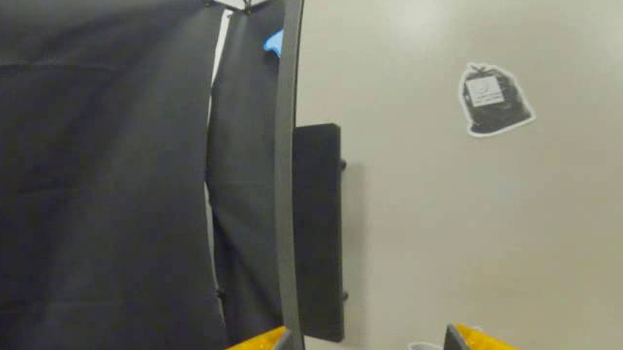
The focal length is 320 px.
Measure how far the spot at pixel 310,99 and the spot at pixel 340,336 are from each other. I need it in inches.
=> about 7.3 inches
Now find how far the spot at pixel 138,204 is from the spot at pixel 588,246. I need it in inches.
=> about 34.9 inches
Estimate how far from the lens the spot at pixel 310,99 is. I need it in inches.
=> about 8.9 inches
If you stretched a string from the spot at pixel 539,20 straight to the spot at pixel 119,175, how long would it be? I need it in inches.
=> about 36.0 inches
